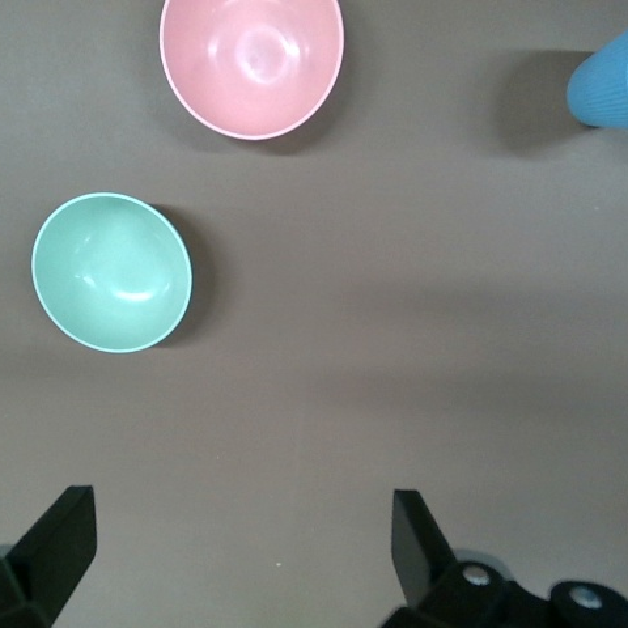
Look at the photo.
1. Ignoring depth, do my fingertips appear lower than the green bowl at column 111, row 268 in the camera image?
Yes.
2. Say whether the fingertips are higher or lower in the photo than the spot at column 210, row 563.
Higher.
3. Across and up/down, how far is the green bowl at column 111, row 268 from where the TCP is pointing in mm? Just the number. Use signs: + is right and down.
-142, -68
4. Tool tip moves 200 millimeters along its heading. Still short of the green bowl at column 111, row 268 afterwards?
Yes.
